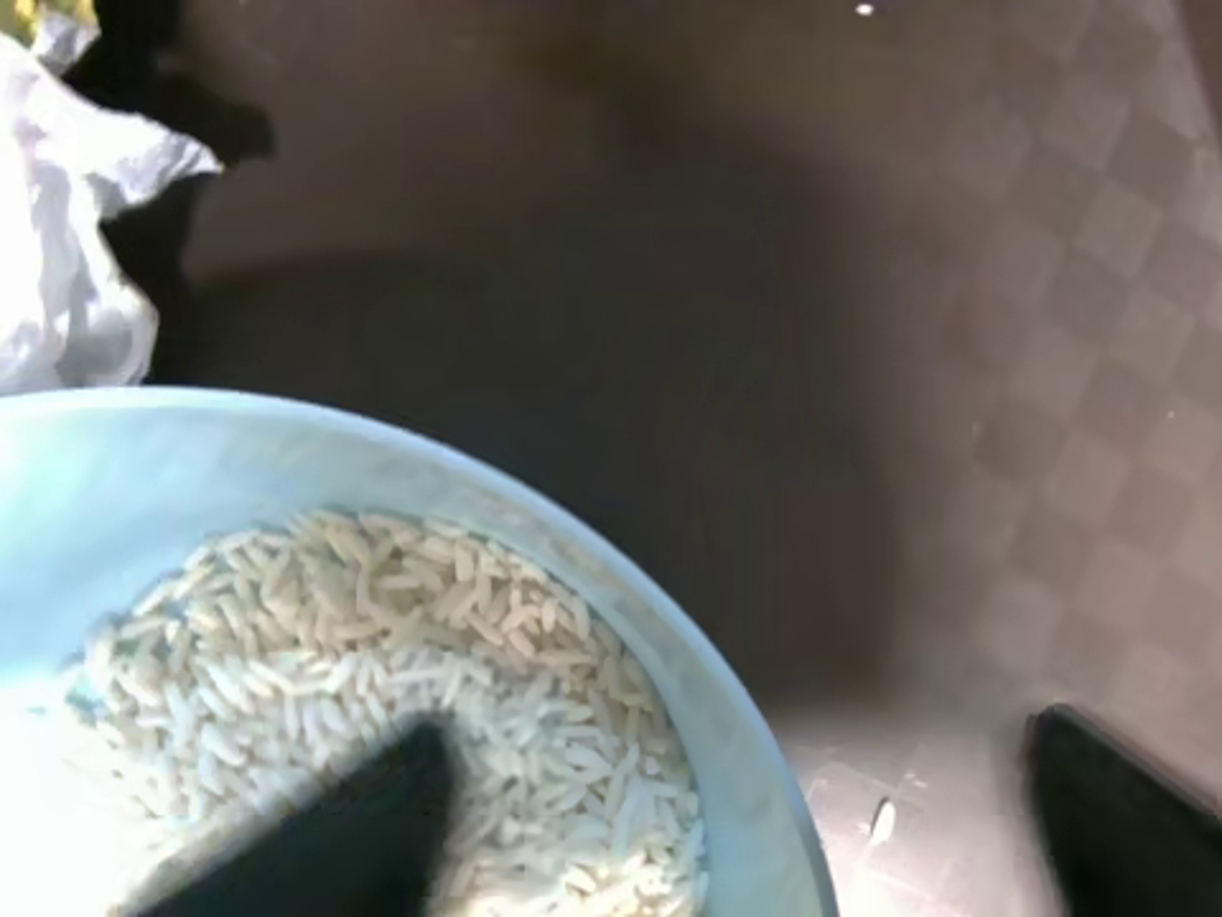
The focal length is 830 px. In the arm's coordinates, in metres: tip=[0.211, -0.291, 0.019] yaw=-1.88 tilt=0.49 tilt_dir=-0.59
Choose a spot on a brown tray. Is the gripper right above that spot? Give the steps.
Brown tray: at (1060, 383)
Going straight down, the gripper lands at: (712, 720)
Offset right in the image ≈ 0.055 m
Offset up in the image ≈ 0.046 m
Image right, in the arm's axes = (cos(yaw), sin(yaw)) = (cos(-1.88), sin(-1.88)) = (-0.304, -0.953)
Image up, in the arm's axes = (-sin(yaw), cos(yaw)) = (0.953, -0.304)
Move = offset right · image right + offset up · image up = 0.055 · (-0.304, -0.953) + 0.046 · (0.953, -0.304) = (0.027, -0.066) m
Target = tip + move = (0.211, -0.291) + (0.027, -0.066) = (0.238, -0.357) m
Distance to move = √(0.027² + (-0.066)²) = 0.071 m
Lined up (within 0.02 m)? 0.071 ≥ 0.02, so no
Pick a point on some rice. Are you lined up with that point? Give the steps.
Rice: at (400, 666)
Going straight down, the gripper lands at: (712, 720)
Offset right in the image ≈ -0.040 m
Offset up in the image ≈ 0.006 m
Image right, in the arm's axes = (cos(yaw), sin(yaw)) = (cos(-1.88), sin(-1.88)) = (-0.304, -0.953)
Image up, in the arm's axes = (-sin(yaw), cos(yaw)) = (0.953, -0.304)
Move = offset right · image right + offset up · image up = -0.040 · (-0.304, -0.953) + 0.006 · (0.953, -0.304) = (0.018, 0.036) m
Target = tip + move = (0.211, -0.291) + (0.018, 0.036) = (0.229, -0.255) m
Distance to move = √(0.018² + 0.036²) = 0.040 m
Lined up (within 0.02 m)? 0.040 ≥ 0.02, so no
